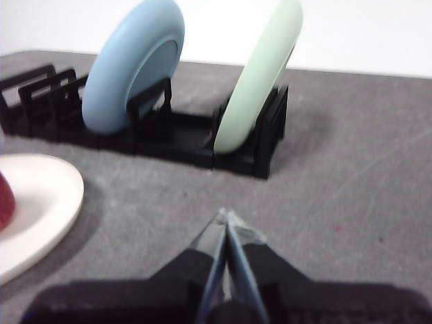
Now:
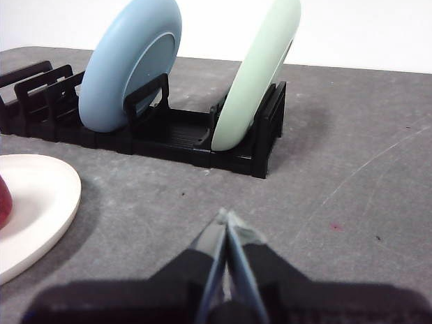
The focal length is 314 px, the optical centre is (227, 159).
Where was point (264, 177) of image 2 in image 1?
[266, 178]
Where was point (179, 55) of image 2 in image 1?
[181, 60]
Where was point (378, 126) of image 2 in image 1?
[380, 129]
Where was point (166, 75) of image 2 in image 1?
[169, 79]
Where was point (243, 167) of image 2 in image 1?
[245, 169]
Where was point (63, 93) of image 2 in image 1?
[66, 96]
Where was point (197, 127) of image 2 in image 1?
[199, 130]
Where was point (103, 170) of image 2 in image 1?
[106, 172]
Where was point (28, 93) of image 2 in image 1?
[32, 96]
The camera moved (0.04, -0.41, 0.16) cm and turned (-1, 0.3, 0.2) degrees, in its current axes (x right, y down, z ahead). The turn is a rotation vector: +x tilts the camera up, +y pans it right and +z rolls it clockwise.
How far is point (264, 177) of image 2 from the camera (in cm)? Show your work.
Same point in image 1: (266, 178)
Lens distortion: small
With the camera's turn undone = (266, 178) rotated by (1, -0.3, -0.2) degrees = (264, 172)
Disparity in y = 172 − 177 = -5 px, too small to triangulate
Depth ≈ 36.8 cm
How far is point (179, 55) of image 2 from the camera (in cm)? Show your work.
Same point in image 1: (181, 60)
Lens distortion: small
With the camera's turn undone = (181, 60) rotated by (1, -0.3, -0.2) degrees = (179, 54)
Disparity in y = 54 − 55 = -1 px, too small to triangulate
Depth ≈ 83.5 cm
